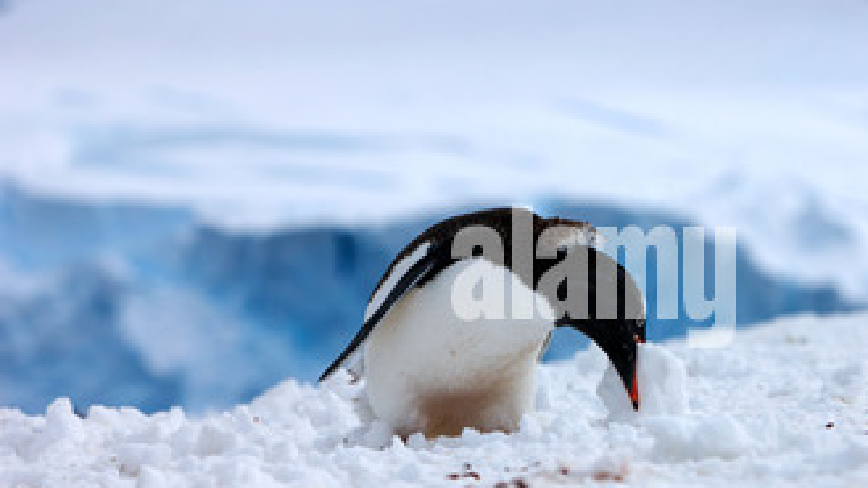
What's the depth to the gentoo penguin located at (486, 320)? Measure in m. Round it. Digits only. 2.7
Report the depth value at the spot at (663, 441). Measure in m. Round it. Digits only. 2.4
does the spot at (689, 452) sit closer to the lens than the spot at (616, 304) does yes
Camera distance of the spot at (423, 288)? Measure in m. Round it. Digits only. 2.8
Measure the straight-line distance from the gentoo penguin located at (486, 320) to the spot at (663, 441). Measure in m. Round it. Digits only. 0.4
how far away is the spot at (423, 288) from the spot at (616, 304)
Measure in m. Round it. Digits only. 0.3
